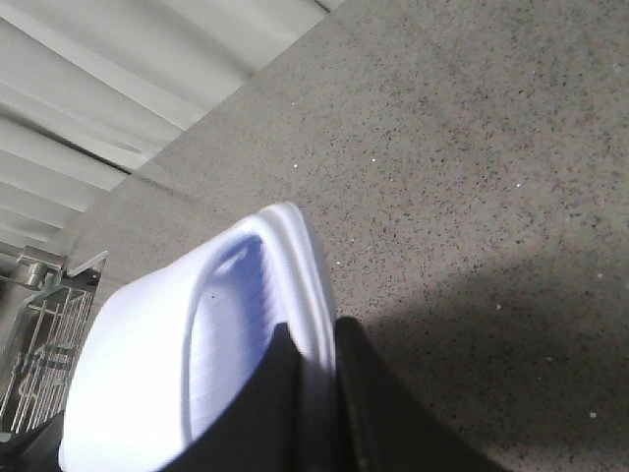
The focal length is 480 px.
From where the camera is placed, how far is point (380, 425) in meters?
0.071

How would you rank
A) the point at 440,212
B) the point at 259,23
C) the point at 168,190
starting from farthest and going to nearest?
1. the point at 168,190
2. the point at 259,23
3. the point at 440,212

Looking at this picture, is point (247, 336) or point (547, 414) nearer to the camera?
point (247, 336)

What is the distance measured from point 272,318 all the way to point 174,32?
67.5 centimetres

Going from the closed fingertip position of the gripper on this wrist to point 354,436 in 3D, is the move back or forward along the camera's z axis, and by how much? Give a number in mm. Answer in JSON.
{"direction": "back", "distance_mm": 46}

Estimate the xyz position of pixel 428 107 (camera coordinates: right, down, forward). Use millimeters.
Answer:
(97, -104, 427)

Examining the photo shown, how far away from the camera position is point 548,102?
33.6cm

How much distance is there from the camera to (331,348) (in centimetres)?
9.8

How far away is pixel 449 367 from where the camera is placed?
0.312 m

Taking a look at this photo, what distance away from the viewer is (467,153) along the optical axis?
1.220ft

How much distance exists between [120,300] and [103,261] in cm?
87.9

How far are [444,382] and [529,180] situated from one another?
0.473 feet

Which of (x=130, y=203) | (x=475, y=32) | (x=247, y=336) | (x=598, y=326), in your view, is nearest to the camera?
(x=247, y=336)

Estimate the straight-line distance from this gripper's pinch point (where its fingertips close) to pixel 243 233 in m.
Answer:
0.046

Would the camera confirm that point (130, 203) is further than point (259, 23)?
Yes

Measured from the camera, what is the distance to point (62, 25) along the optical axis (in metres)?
0.694

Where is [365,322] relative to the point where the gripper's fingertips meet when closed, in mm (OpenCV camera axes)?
(37, 45, 265)

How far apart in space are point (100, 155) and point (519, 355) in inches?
38.10

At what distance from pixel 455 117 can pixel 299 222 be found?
310 millimetres

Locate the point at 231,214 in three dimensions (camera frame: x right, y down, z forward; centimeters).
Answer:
(-11.4, -1.4, 63.4)

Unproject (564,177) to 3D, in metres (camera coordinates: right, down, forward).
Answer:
(0.155, -0.030, 0.305)

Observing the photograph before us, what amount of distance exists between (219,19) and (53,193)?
717mm

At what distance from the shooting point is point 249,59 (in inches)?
29.94

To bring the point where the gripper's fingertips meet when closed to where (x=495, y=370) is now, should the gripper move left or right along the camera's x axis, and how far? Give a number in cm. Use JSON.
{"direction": "right", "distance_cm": 10.5}

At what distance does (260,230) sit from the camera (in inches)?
5.15

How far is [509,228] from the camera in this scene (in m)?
0.320

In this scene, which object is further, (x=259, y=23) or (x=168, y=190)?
(x=168, y=190)
